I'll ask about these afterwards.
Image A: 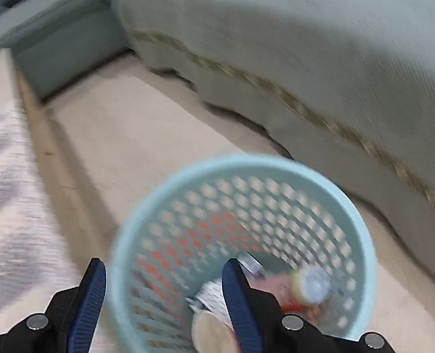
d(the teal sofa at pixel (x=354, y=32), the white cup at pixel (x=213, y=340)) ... 51.4 centimetres.
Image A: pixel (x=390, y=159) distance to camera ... 48.6 centimetres.
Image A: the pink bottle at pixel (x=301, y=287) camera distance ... 32.6 centimetres.
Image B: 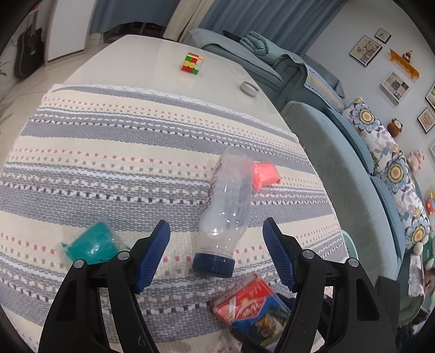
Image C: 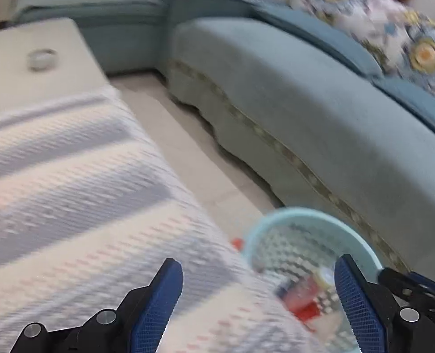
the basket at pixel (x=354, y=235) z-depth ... 44.6 centimetres.
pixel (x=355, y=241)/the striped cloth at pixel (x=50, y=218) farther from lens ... Pixel (x=355, y=241).
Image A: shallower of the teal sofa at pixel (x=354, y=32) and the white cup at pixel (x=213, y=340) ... The white cup.
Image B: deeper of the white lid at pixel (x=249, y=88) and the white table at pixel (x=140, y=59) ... The white lid.
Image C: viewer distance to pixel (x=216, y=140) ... 110.8 centimetres.
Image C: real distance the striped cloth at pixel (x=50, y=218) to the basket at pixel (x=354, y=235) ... 47.5 centimetres.
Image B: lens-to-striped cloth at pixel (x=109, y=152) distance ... 18.5 centimetres.
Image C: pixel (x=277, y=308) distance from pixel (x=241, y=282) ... 4.6 centimetres.
